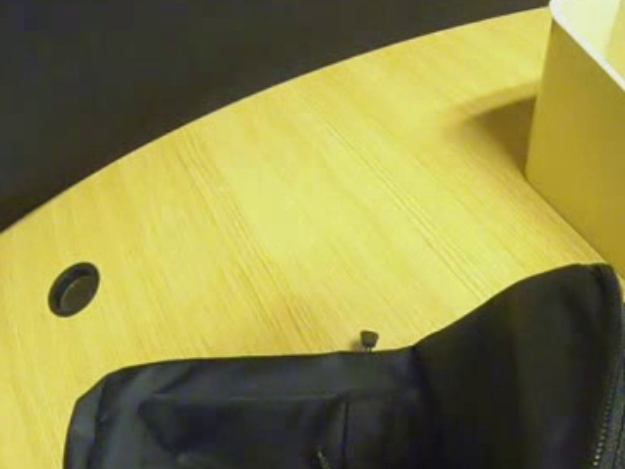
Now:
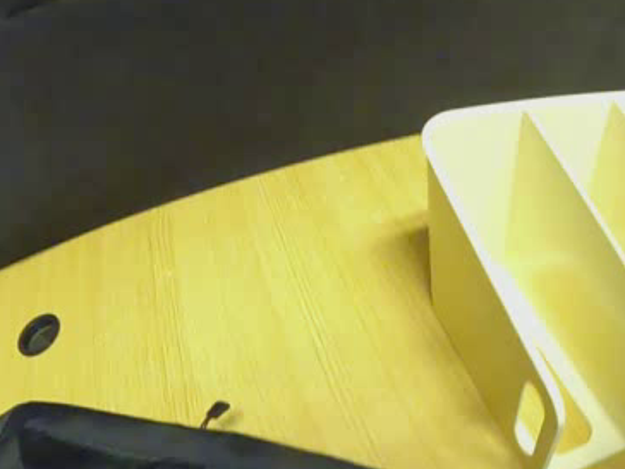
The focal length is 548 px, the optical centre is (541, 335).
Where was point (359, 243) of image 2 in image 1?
[428, 131]
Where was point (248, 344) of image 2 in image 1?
[345, 244]
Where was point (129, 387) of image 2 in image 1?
[214, 319]
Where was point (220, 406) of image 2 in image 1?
[344, 312]
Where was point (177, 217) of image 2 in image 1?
[208, 134]
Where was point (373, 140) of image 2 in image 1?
[406, 37]
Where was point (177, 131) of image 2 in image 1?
[210, 38]
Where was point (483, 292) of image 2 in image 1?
out of view
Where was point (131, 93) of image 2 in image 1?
out of view
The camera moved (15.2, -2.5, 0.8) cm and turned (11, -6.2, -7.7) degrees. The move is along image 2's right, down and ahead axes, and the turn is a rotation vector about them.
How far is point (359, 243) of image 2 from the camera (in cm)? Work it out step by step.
Match in image 1: (428, 131)
Lens distortion: too large to triangulate
Depth ≈ 51.7 cm
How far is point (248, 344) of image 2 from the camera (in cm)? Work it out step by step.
Match in image 1: (345, 244)
Lens distortion: too large to triangulate
Depth ≈ 42.6 cm
